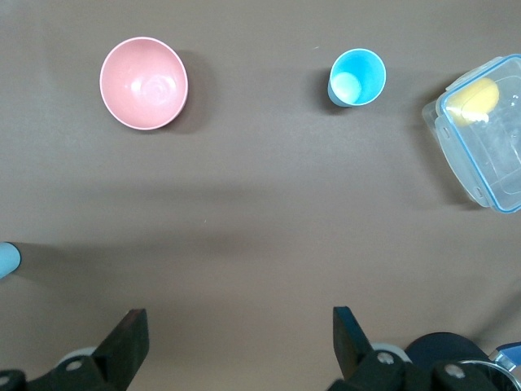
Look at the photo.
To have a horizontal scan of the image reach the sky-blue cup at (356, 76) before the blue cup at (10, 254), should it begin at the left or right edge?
Right
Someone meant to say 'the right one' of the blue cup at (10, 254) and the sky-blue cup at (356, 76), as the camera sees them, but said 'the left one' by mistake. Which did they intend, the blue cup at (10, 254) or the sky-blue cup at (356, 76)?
The sky-blue cup
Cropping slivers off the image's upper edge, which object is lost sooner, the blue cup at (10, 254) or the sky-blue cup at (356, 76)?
The sky-blue cup
